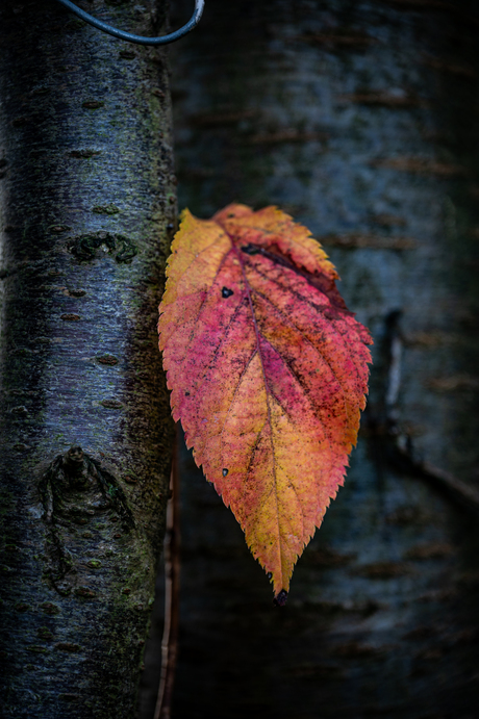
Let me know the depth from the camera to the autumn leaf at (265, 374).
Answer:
138mm from the camera.
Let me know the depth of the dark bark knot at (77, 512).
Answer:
132mm from the camera.
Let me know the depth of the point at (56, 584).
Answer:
131mm from the camera.
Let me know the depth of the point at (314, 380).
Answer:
138mm from the camera.
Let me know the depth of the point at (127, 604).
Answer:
134mm from the camera.
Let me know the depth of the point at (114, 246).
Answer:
141mm from the camera.
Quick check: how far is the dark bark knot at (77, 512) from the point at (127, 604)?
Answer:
About 23mm.
